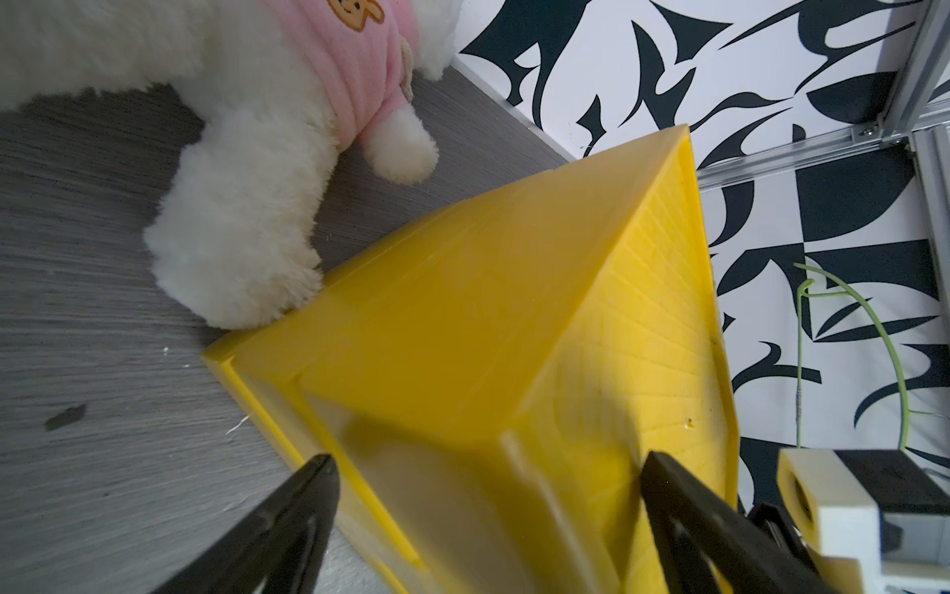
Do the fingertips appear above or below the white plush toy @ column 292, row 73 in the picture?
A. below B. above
A. below

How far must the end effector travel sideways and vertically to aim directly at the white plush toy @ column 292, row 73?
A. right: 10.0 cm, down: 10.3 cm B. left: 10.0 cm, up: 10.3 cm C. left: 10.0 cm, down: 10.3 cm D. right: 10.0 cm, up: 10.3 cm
B. left: 10.0 cm, up: 10.3 cm

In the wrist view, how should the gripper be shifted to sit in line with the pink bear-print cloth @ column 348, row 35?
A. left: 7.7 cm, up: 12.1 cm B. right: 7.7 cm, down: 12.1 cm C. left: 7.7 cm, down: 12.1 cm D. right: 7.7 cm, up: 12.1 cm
A. left: 7.7 cm, up: 12.1 cm

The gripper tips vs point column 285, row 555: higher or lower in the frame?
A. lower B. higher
B. higher

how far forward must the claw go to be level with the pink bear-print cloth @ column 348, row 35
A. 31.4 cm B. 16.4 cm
B. 16.4 cm

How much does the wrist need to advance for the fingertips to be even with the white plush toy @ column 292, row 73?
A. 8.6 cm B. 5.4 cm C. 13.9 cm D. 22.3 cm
C. 13.9 cm

